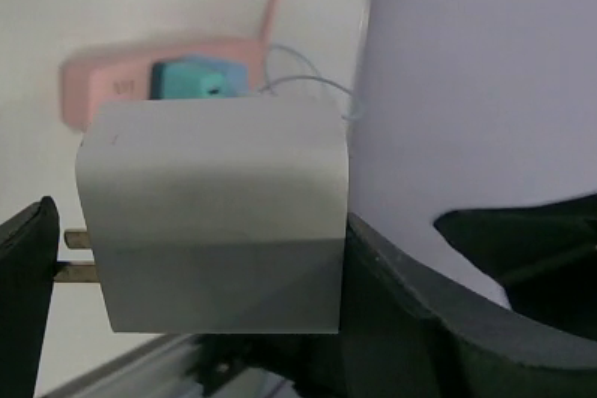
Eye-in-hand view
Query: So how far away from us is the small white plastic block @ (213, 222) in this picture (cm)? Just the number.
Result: 12.2
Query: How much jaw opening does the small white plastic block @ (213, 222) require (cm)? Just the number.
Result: 5.4
